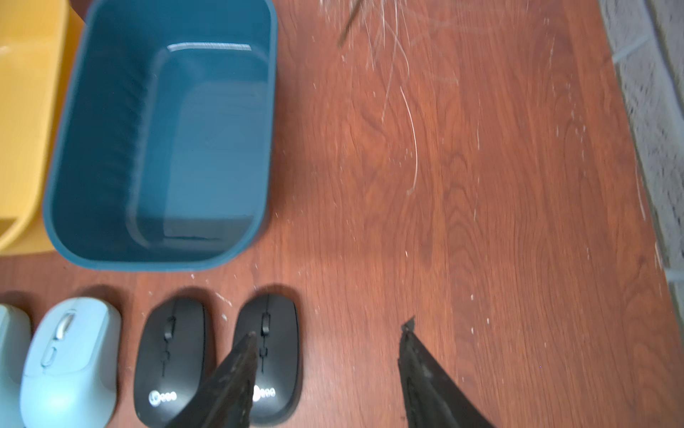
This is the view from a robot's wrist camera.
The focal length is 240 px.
[request] If an object sitting exactly at the photo's centre swapped places with the blue bin at x=157, y=189, which way would the blue bin at x=157, y=189 move, left or right?
(A) left
(B) right
[reply] B
[request] Which border of the frame, left or right, lies furthest from the blue bin at x=157, y=189?
(A) left
(B) right
[reply] B
